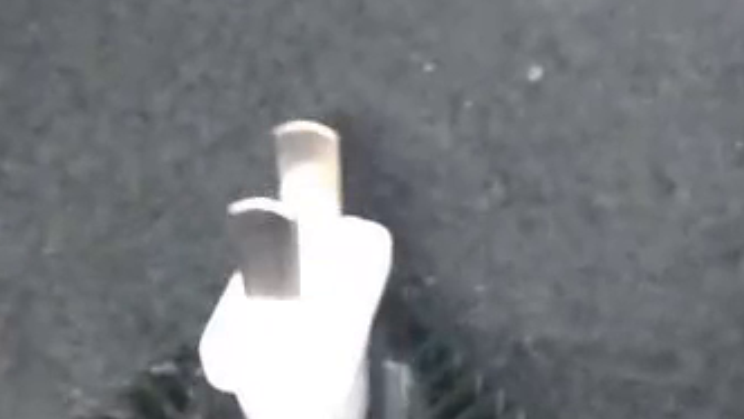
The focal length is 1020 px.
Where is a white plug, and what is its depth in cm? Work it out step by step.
Pixel: (285, 337)
Endpoints: (206, 327), (367, 341)
Apparent size = sqrt((367 - 206)**2 + (341 - 327)**2) = 162 px
Real size ~ 1.7 cm
Distance from the camera = focal length * real size / apparent size = 1020 * 1.7 / 162 = 10.7 cm
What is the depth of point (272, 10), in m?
0.100
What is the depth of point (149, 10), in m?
0.100
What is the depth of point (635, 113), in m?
0.104
